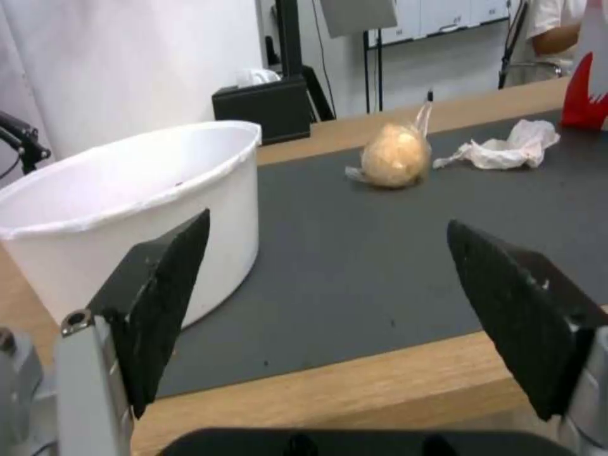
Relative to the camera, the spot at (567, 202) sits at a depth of 0.314 m.
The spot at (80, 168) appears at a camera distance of 0.332 m.
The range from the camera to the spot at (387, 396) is 0.184 m.
